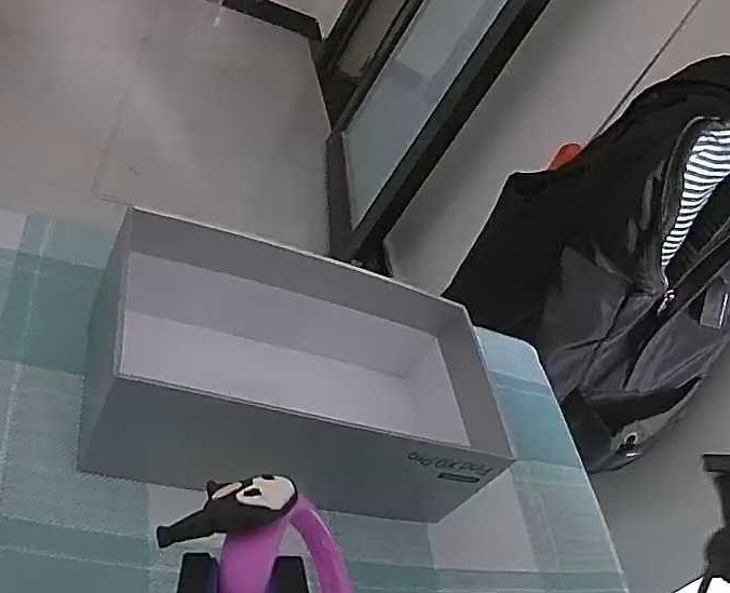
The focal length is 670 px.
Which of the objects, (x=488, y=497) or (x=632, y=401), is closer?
(x=488, y=497)

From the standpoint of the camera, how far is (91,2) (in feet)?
5.529

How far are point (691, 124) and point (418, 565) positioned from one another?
33.9 cm

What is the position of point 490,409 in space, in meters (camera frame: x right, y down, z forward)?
(0.060, 0.052, 0.310)

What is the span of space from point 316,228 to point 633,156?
2.794 ft

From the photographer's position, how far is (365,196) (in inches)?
50.76

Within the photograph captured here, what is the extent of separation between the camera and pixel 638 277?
46.4 cm

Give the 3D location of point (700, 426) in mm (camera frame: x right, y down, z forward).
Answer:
(310, 102, 545)

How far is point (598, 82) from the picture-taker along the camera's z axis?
2.711ft

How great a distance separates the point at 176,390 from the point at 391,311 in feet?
0.503

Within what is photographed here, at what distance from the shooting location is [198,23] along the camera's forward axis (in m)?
1.902

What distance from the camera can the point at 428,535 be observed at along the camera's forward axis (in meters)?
0.312

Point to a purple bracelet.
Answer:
(335, 555)

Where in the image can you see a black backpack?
[668,283]

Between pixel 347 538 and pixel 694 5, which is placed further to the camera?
pixel 694 5

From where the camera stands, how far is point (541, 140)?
903mm

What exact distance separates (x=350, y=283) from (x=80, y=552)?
17.7 cm

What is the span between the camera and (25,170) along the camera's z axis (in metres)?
1.008

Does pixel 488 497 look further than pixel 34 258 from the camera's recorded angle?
Yes
